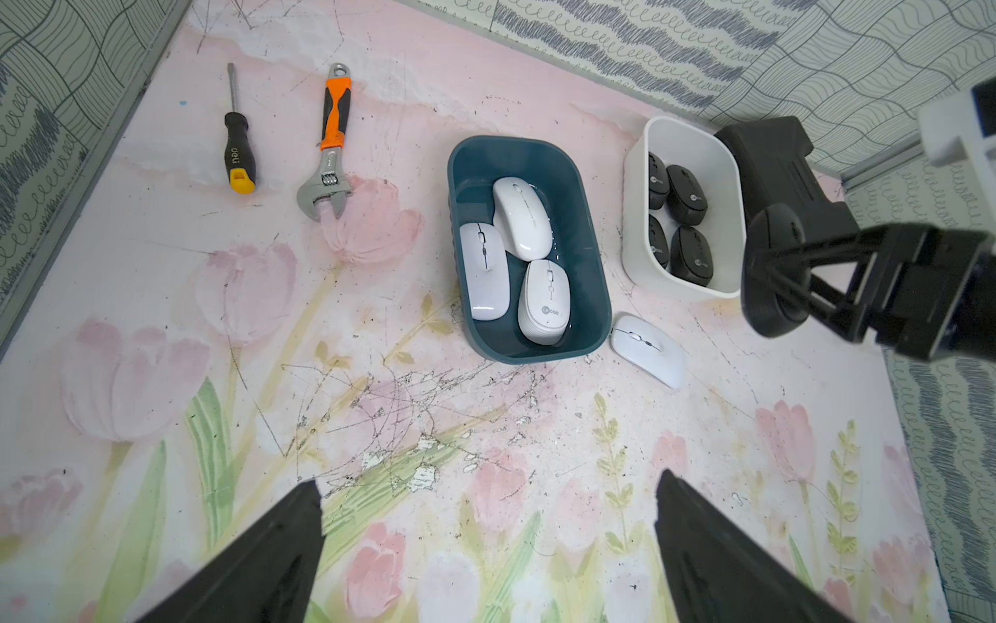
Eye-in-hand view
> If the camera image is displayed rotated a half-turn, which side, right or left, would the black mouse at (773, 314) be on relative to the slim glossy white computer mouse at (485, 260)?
Left.
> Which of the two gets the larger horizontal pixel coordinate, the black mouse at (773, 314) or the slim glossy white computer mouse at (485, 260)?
The black mouse.
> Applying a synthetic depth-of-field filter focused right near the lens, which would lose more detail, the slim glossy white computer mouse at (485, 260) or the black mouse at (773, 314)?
The slim glossy white computer mouse.
